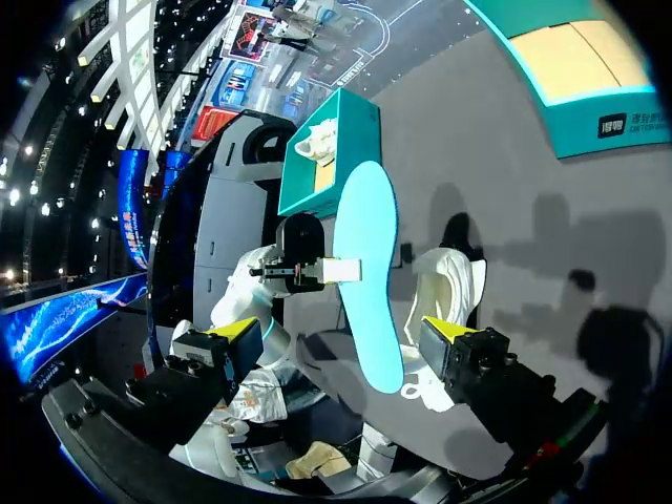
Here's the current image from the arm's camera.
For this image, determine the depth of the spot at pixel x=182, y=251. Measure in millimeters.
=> About 2133 millimeters.
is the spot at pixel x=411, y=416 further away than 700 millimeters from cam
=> No.
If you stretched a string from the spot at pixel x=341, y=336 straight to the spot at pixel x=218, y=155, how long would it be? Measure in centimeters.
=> About 262.1 centimeters.
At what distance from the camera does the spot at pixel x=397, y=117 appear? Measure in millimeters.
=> About 503 millimeters.
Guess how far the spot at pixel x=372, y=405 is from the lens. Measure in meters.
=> About 0.464 meters.
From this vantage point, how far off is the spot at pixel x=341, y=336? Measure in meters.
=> About 0.611 meters.
